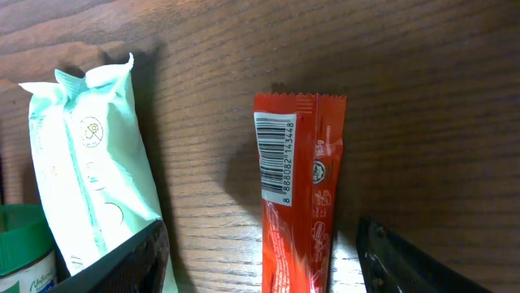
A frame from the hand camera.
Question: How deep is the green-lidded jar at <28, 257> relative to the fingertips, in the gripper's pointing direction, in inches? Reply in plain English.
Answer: The forward offset of the green-lidded jar at <28, 257> from the gripper's fingertips along the gripper's pointing direction is 1.4 inches.

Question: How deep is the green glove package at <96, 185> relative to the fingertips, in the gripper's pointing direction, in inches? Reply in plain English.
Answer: The forward offset of the green glove package at <96, 185> from the gripper's fingertips along the gripper's pointing direction is 0.9 inches.

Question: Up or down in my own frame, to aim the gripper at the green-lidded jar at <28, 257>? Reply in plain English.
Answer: In the tool frame, the vertical direction toward the green-lidded jar at <28, 257> is down.

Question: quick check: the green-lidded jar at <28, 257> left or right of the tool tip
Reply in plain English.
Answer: To center on the green-lidded jar at <28, 257>, the arm must translate left.

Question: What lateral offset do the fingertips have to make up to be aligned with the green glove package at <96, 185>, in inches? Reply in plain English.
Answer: The side offset from the fingertips to the green glove package at <96, 185> works out to 2.7 inches left.

